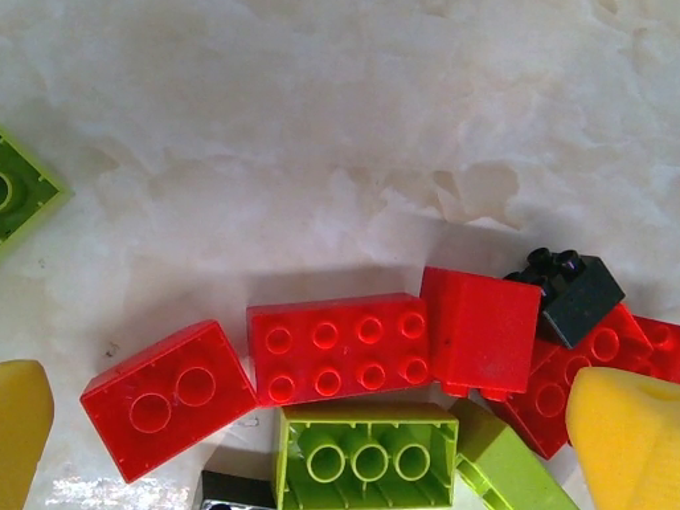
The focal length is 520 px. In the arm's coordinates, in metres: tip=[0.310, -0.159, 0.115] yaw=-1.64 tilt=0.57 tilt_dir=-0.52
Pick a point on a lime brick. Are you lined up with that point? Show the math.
Lime brick: pixel (364, 456)
Where the gripper would land: (233, 309)
Gap right in the image ≈ 0.045 m
Gap up in the image ≈ -0.050 m
Image right, in the arm's axes = (cos(yaw), sin(yaw)) = (cos(-1.64), sin(-1.64)) = (-0.069, -0.998)
Image up, in the arm's axes = (-sin(yaw), cos(yaw)) = (0.998, -0.069)
Move = gap right × image right + gap up × image up = 0.045 × (-0.069, -0.998) + (-0.050) × (0.998, -0.069) = (-0.053, -0.041) m
Goal = tip + move = (0.310, -0.159) + (-0.053, -0.041) = (0.257, -0.200) m
Length of the move = √((-0.053)² + (-0.041)²) = 0.067 m
Lined up (within 0.02 m)? 0.067 ≥ 0.02, so no
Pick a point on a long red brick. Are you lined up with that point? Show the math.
Long red brick: pixel (340, 346)
Where the gripper would land: (233, 309)
Gap right in the image ≈ 0.034 m
Gap up in the image ≈ -0.010 m
Image right, in the arm's axes = (cos(yaw), sin(yaw)) = (cos(-1.64), sin(-1.64)) = (-0.069, -0.998)
Image up, in the arm's axes = (-sin(yaw), cos(yaw)) = (0.998, -0.069)
Move = gap right × image right + gap up × image up = 0.034 × (-0.069, -0.998) + (-0.010) × (0.998, -0.069) = (-0.012, -0.033) m
Goal = tip + move = (0.310, -0.159) + (-0.012, -0.033) = (0.298, -0.192) m
Length of the move = √((-0.012)² + (-0.033)²) = 0.035 m
Lined up (within 0.02 m)? 0.035 ≥ 0.02, so no
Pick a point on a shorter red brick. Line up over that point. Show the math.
Shorter red brick: pixel (168, 395)
Where the gripper would land: (233, 309)
Gap right in the image ≈ -0.023 m
Gap up in the image ≈ -0.024 m
Image right, in the arm's axes = (cos(yaw), sin(yaw)) = (cos(-1.64), sin(-1.64)) = (-0.069, -0.998)
Image up, in the arm's axes = (-sin(yaw), cos(yaw)) = (0.998, -0.069)
Move = gap right × image right + gap up × image up = -0.023 × (-0.069, -0.998) + (-0.024) × (0.998, -0.069) = (-0.022, 0.025) m
Goal = tip + move = (0.310, -0.159) + (-0.022, 0.025) = (0.288, -0.134) m
Length of the move = √((-0.022)² + 0.025²) = 0.033 m
Lined up before the move (within 0.02 m)? 0.033 ≥ 0.02, so no
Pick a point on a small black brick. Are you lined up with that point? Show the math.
Small black brick: pixel (572, 293)
Where the gripper would land: (233, 309)
Gap right in the image ≈ 0.119 m
Gap up in the image ≈ 0.007 m
Image right, in the arm's axes = (cos(yaw), sin(yaw)) = (cos(-1.64), sin(-1.64)) = (-0.069, -0.998)
Image up, in the arm's axes = (-sin(yaw), cos(yaw)) = (0.998, -0.069)
Move = gap right × image right + gap up × image up = 0.119 × (-0.069, -0.998) + 0.007 × (0.998, -0.069) = (-0.001, -0.119) m
Goal = tip + move = (0.310, -0.159) + (-0.001, -0.119) = (0.309, -0.278) m
Length of the move = √((-0.001)² + (-0.119)²) = 0.119 m
Lined up (within 0.02 m)? 0.119 ≥ 0.02, so no
